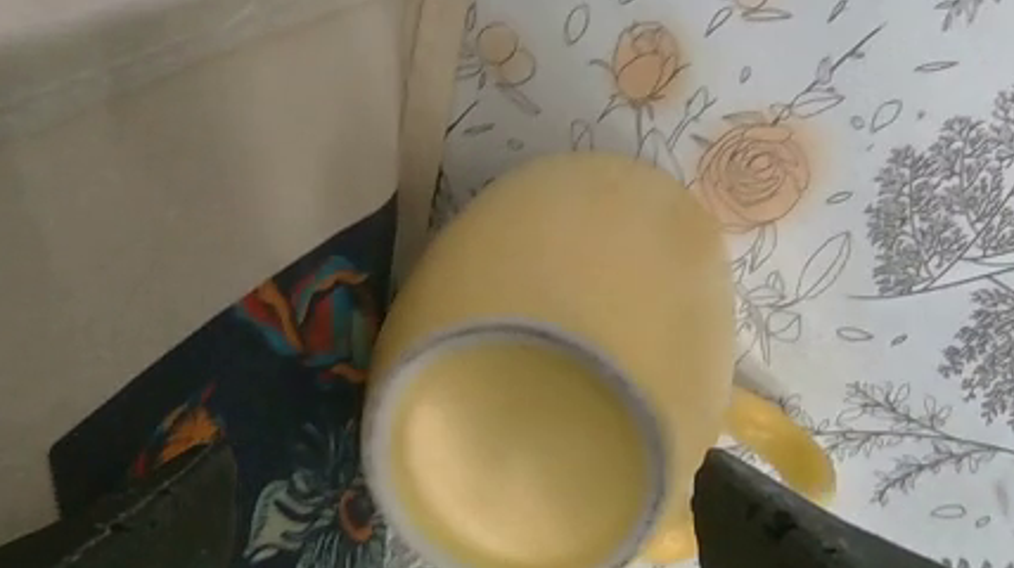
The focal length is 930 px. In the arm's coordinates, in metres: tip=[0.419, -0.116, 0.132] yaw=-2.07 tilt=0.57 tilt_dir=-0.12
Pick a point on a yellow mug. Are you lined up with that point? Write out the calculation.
Yellow mug: pixel (553, 396)
Spot straight below the gripper: (478, 423)
Offset right in the picture ≈ 0.013 m
Offset up in the picture ≈ 0.007 m
Picture right, in the arm's axes = (cos(yaw), sin(yaw)) = (cos(-2.07), sin(-2.07)) = (-0.479, -0.878)
Picture up, in the arm's axes = (-sin(yaw), cos(yaw)) = (0.878, -0.479)
Move = offset right × picture right + offset up × picture up = 0.013 × (-0.479, -0.878) + 0.007 × (0.878, -0.479) = (0.000, -0.015) m
Goal = tip + move = (0.419, -0.116) + (0.000, -0.015) = (0.419, -0.131) m
Length of the move = √(0.000² + (-0.015)²) = 0.015 m
Lined up (within 0.02 m)? 0.015 < 0.02, so yes
